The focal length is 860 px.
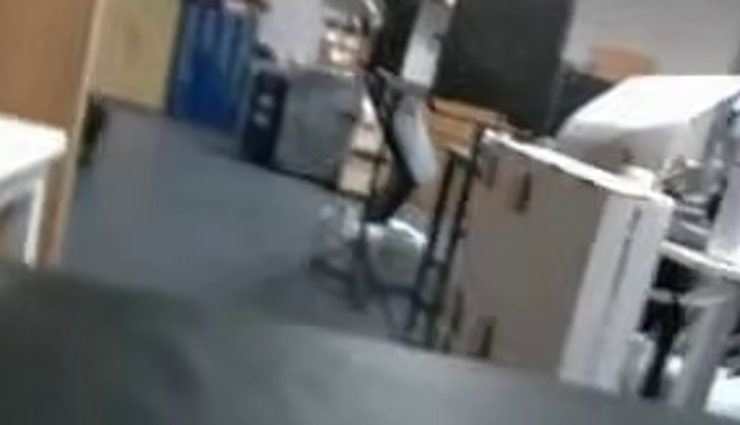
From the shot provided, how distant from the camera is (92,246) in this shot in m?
3.44

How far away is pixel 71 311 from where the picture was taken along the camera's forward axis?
1.651ft

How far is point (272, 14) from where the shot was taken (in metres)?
7.65

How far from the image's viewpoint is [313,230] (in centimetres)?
470.8

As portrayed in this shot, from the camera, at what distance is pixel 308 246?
14.257 ft

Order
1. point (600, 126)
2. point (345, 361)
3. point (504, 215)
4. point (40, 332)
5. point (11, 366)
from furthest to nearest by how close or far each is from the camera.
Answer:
point (600, 126) > point (504, 215) > point (345, 361) > point (40, 332) > point (11, 366)

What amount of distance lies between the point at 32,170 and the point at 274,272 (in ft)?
8.94

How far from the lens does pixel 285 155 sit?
252.20 inches

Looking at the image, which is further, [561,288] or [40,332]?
[561,288]

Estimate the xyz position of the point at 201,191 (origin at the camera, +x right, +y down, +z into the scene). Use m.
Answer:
(-0.956, -0.109, 4.966)

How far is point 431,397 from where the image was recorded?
19.92 inches

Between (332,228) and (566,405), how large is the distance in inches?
137.42

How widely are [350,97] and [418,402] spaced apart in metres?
5.72

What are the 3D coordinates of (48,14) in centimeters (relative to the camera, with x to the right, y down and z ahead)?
(-71.4, -43.4, 197.9)

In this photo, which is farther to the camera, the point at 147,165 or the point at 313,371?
the point at 147,165

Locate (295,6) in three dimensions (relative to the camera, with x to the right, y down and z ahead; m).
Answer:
(-0.629, -1.741, 7.601)

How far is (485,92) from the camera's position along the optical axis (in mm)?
2244

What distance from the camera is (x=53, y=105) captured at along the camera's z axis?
1.96 meters

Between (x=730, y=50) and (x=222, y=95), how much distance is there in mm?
4281

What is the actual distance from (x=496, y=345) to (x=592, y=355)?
12.64 inches

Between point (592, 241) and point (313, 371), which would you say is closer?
point (313, 371)

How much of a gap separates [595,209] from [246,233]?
3.09m

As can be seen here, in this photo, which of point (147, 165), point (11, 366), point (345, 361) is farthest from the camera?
point (147, 165)
